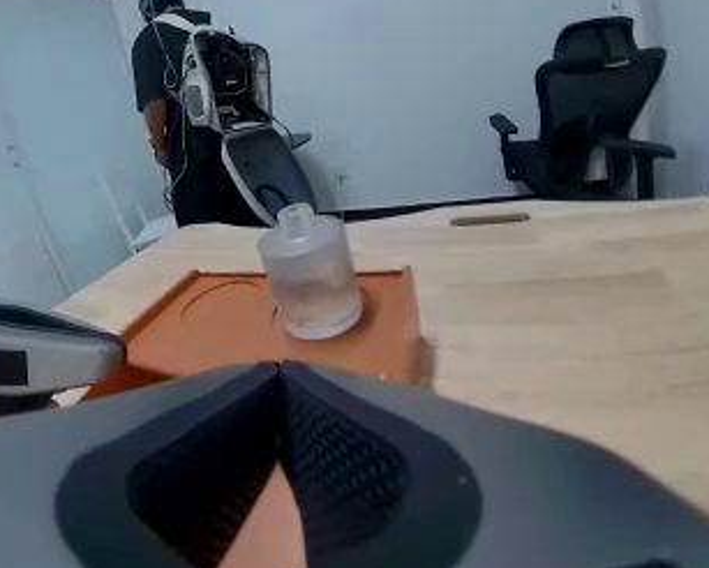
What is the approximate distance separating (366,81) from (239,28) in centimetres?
94.7

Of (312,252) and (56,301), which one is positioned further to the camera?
(56,301)

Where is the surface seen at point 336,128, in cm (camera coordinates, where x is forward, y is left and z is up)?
(207.6, 9.3, 98.4)

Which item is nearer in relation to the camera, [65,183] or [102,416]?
[102,416]

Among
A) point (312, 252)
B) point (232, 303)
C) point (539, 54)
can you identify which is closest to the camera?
point (312, 252)

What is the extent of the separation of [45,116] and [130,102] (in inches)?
27.33

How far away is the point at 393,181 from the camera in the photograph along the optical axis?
86.55 inches

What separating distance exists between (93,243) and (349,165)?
5.897 feet

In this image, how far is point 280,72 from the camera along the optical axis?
192.1 cm

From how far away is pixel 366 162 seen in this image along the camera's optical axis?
217.2cm

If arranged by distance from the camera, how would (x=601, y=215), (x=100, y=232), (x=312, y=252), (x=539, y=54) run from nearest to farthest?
1. (x=312, y=252)
2. (x=601, y=215)
3. (x=539, y=54)
4. (x=100, y=232)

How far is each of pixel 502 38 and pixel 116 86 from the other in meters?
2.54

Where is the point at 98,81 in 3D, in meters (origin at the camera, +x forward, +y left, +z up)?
(1.669, 1.720, 1.311)

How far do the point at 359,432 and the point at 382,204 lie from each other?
7.555ft

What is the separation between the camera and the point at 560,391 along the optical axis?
0.27 meters

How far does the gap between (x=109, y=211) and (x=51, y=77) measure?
3.228 feet

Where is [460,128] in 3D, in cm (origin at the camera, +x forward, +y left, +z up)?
(189.6, -64.7, 86.7)

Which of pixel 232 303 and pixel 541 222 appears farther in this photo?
pixel 541 222

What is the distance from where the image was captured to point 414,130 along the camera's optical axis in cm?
197.1

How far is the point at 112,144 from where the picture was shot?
74.01 inches

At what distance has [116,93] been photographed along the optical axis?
1.82 m

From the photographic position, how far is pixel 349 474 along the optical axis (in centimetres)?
9.4

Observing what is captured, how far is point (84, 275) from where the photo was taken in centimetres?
182.7
